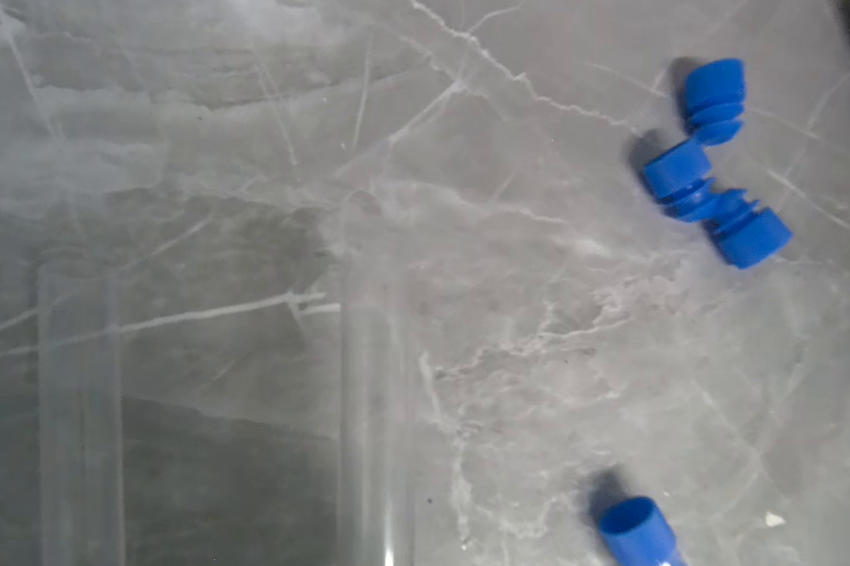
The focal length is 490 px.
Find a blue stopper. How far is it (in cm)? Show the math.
Pixel: (639, 537)
Edges: (620, 565), (674, 533)
Apparent span = √((674 − 620)² + (565 − 533)²) = 63 px
Actual span ≈ 1.5 cm
Depth = focal length × actual span ÷ apparent span = 490 × 1.5 ÷ 63 = 11.7 cm
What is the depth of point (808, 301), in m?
0.16
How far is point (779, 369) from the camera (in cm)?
15.1
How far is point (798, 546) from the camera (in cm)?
14.4
